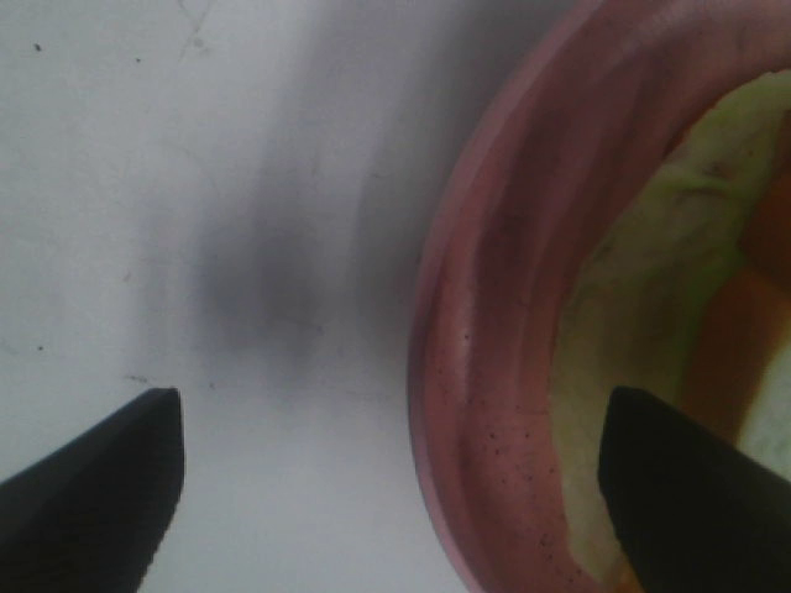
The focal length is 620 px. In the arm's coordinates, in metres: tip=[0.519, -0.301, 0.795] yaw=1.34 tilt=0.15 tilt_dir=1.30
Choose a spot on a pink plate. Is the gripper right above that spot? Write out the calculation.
Pink plate: pixel (588, 116)
Where the gripper would land: (369, 336)
Error right in the picture ≈ 0.046 m
Error up in the picture ≈ 0.056 m
Picture right, in the arm's axes = (cos(yaw), sin(yaw)) = (cos(1.34), sin(1.34)) = (0.229, 0.973)
Picture up, in the arm's axes = (-sin(yaw), cos(yaw)) = (-0.973, 0.229)
Move = error right × picture right + error up × picture up = 0.046 × (0.229, 0.973) + 0.056 × (-0.973, 0.229) = (-0.044, 0.058) m
New position = tip + move = (0.519, -0.301) + (-0.044, 0.058) = (0.475, -0.243) m
Distance to move = √((-0.044)² + 0.058²) = 0.073 m
Lined up (within 0.02 m)? 0.073 ≥ 0.02, so no
